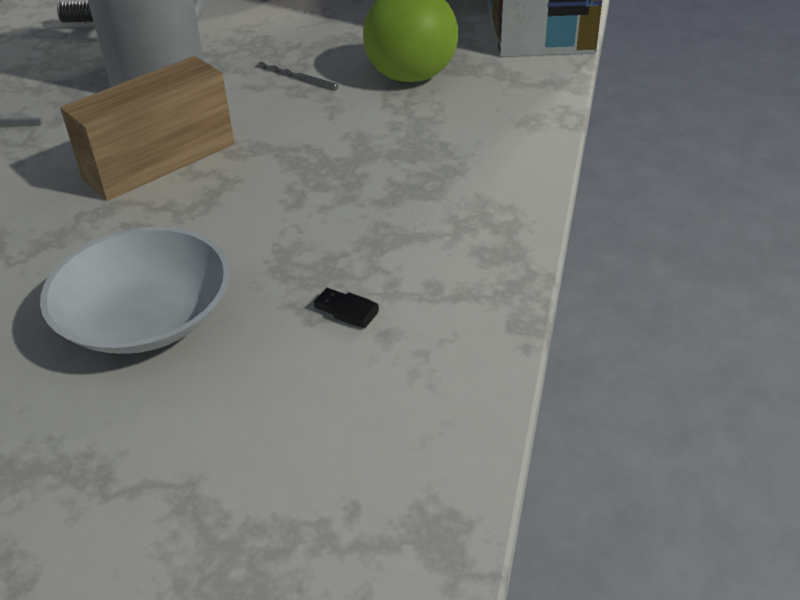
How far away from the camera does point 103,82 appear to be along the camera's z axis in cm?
62.7

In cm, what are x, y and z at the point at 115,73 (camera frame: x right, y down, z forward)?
(-18.7, -14.9, 59.8)

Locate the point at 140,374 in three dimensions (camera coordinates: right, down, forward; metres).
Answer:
(-0.118, 0.034, 0.414)

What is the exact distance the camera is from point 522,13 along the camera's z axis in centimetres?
61.8

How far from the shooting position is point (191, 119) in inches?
20.90

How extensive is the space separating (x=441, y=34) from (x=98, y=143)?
0.225 metres

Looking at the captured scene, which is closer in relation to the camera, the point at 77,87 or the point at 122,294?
the point at 122,294

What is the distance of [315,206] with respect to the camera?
509mm

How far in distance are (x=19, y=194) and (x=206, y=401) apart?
21.3cm

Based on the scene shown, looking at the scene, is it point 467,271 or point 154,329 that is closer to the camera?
point 154,329

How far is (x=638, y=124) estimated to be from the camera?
1823 mm

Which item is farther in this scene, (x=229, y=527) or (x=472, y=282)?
(x=472, y=282)

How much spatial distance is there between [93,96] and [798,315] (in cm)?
118.5

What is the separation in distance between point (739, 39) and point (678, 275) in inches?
35.49

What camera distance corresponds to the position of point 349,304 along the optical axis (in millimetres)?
435

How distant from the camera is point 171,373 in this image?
1.359ft

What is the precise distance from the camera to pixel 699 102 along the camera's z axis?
6.173ft
